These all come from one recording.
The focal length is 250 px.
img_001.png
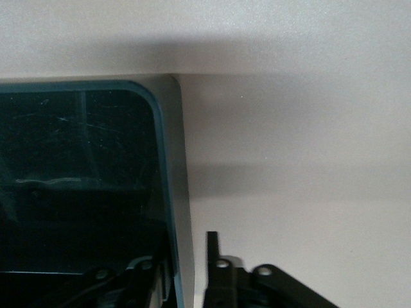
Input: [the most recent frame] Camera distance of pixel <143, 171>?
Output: 19.9 cm, roughly.
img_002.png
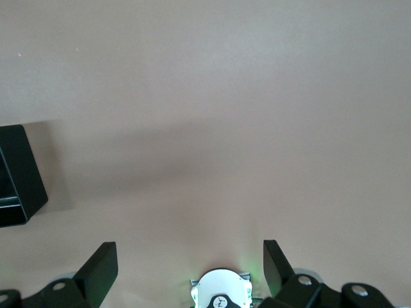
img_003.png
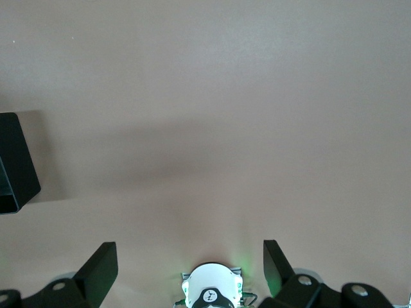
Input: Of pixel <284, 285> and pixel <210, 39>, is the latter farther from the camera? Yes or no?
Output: yes
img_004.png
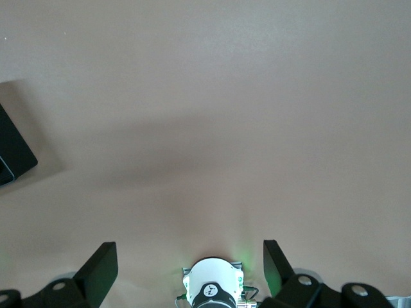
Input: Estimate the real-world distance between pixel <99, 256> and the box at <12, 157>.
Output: 60.7 cm or so.
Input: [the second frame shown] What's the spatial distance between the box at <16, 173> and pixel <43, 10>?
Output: It's about 37.6 cm.
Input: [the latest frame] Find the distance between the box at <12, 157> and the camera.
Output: 59.1 cm from the camera.
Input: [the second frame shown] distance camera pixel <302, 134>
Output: Its depth is about 63.0 cm.
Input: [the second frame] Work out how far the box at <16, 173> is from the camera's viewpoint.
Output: It's about 57.2 cm away.
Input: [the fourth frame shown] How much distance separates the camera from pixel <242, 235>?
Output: About 72.5 cm.
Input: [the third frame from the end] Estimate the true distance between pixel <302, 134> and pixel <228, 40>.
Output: That's roughly 29.2 cm.
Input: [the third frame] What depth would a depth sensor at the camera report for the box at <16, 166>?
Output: About 59.0 cm from the camera.
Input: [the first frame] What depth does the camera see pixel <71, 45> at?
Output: About 17.9 cm.
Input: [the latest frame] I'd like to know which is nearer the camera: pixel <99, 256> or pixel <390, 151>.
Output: pixel <99, 256>
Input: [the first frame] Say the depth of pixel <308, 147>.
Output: Close to 20.0 cm.
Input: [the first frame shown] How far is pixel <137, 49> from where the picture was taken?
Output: 17.7 cm, roughly.
